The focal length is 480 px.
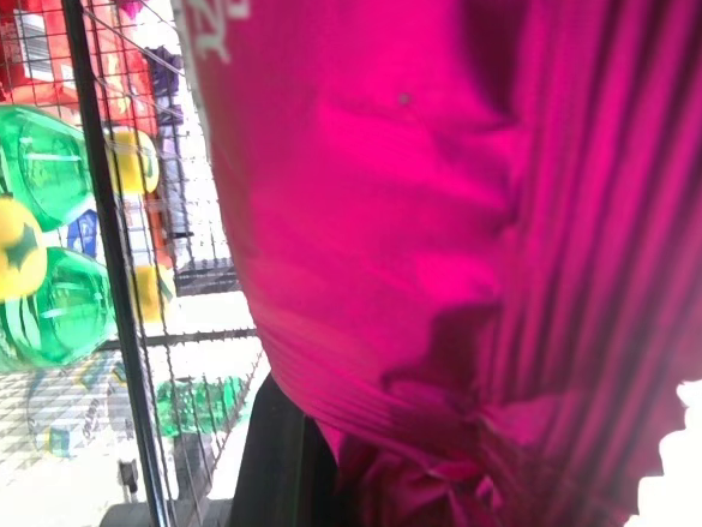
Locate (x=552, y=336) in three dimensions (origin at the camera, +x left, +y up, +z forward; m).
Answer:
(-0.024, -0.009, 0.056)

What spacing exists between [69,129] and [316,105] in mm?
216

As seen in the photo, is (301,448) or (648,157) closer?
(648,157)

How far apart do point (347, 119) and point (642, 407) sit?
0.049m

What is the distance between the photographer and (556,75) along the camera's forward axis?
0.046 m

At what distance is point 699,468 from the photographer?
0.063m

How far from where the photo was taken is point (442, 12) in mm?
47

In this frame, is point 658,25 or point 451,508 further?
point 451,508

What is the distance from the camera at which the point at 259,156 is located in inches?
2.25

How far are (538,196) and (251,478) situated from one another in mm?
51

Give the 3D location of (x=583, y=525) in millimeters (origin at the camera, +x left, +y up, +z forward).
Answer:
(-30, -34, 62)

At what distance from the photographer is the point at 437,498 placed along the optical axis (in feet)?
0.222

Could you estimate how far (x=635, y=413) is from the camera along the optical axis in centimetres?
5.6

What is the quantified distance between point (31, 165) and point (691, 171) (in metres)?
0.245

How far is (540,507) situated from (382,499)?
2.3cm

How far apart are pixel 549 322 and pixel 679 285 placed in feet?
0.044

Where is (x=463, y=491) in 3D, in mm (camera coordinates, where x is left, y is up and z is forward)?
(-16, -32, 67)

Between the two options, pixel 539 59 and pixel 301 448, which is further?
pixel 301 448

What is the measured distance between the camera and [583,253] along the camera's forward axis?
51mm

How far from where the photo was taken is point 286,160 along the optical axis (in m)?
0.060

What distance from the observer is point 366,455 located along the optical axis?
0.068 metres
